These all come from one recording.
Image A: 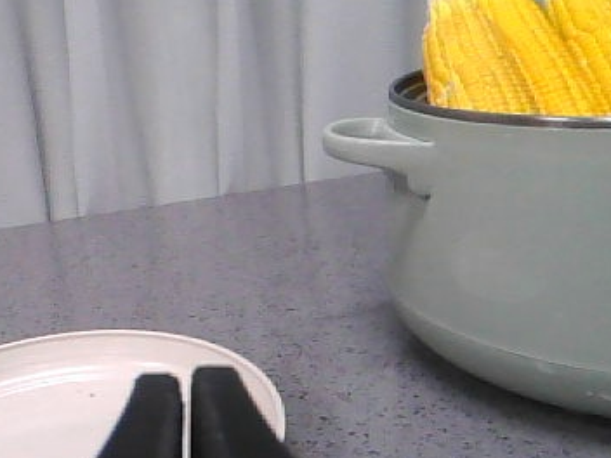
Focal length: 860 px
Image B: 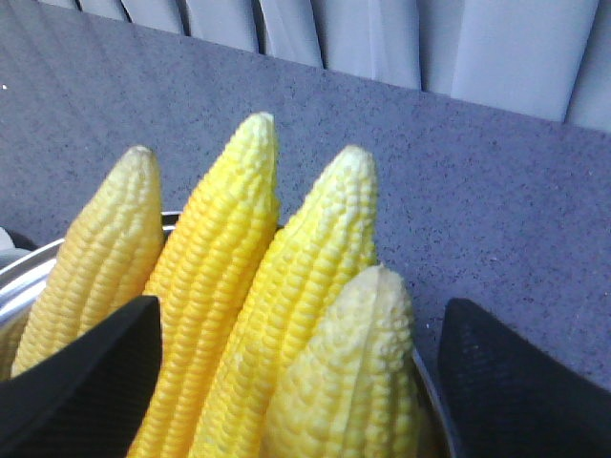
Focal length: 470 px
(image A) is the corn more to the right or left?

right

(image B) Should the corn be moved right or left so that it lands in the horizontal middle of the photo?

right

